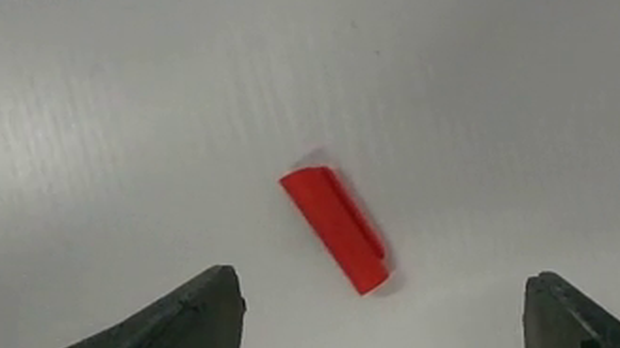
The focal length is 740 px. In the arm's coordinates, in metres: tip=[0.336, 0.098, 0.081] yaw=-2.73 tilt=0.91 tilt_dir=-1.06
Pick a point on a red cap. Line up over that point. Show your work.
Red cap: at (317, 190)
Spot straight below the gripper: (429, 258)
Gap right in the picture ≈ -0.032 m
Gap up in the picture ≈ 0.019 m
Picture right, in the arm's axes = (cos(yaw), sin(yaw)) = (cos(-2.73), sin(-2.73)) = (-0.916, -0.400)
Picture up, in the arm's axes = (-sin(yaw), cos(yaw)) = (0.400, -0.916)
Move = gap right × picture right + gap up × picture up = -0.032 × (-0.916, -0.400) + 0.019 × (0.400, -0.916) = (0.037, -0.005) m
Target = tip + move = (0.336, 0.098) + (0.037, -0.005) = (0.373, 0.093) m
Distance to move = √(0.037² + (-0.005)²) = 0.037 m
Lined up already (within 0.02 m)? 0.037 ≥ 0.02, so no
